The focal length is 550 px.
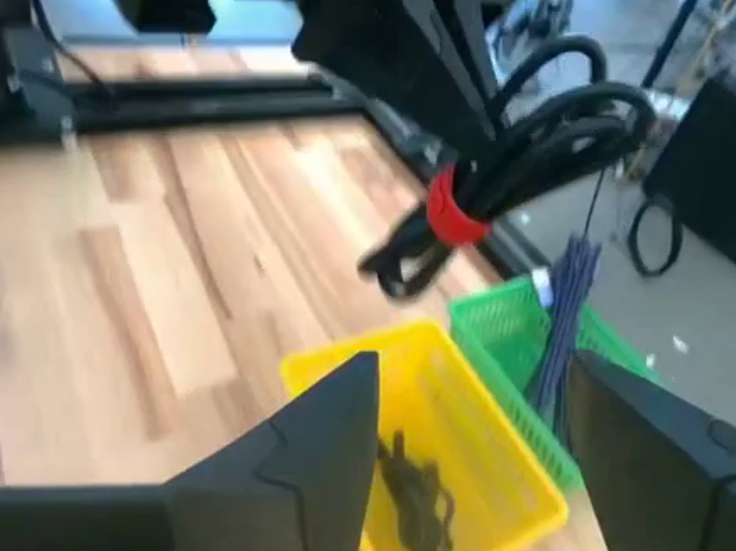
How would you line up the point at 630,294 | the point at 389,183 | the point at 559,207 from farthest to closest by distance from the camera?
the point at 559,207 → the point at 630,294 → the point at 389,183

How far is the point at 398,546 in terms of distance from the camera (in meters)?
0.317

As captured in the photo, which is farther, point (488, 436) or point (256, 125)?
point (256, 125)

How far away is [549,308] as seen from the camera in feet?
1.350

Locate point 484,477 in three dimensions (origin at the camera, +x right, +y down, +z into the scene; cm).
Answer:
(7.6, 13.0, 34.6)

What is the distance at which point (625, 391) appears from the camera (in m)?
0.082

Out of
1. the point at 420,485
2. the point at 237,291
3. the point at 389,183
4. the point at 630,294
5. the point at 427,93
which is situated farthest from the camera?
the point at 630,294

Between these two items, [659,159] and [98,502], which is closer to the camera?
[98,502]

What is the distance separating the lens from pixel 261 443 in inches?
2.67

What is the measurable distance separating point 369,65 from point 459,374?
0.213 metres

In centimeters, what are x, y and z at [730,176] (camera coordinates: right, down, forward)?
(142.8, -39.2, 201.8)

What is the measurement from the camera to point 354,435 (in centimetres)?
7.8

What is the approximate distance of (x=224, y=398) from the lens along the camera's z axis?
37.0 centimetres

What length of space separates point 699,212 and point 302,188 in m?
2.175

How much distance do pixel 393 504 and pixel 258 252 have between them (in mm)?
237

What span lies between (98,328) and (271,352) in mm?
116

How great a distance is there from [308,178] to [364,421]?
1.625ft

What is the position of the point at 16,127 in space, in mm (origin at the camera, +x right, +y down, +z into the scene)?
(-297, -126, 497)

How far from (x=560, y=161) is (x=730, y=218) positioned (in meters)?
2.349

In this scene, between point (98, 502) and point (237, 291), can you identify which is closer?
point (98, 502)

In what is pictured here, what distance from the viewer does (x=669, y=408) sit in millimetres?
75

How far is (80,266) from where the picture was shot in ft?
1.409

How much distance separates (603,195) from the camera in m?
2.297
